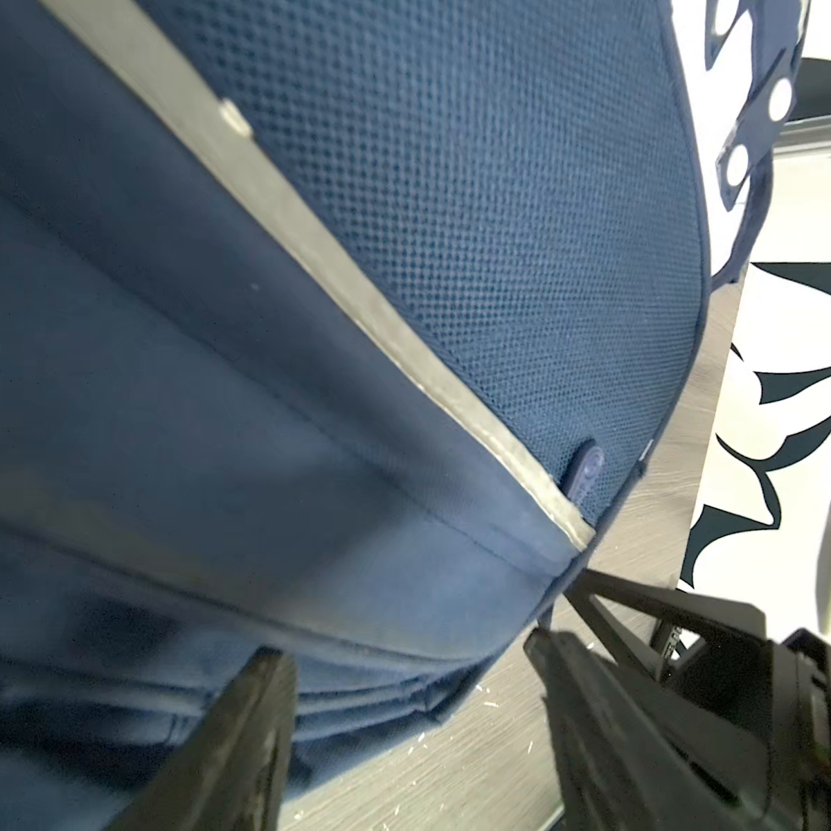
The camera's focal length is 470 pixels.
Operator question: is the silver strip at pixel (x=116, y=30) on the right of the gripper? no
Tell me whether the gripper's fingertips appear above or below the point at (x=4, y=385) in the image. below
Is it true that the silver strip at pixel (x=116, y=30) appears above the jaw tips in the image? yes
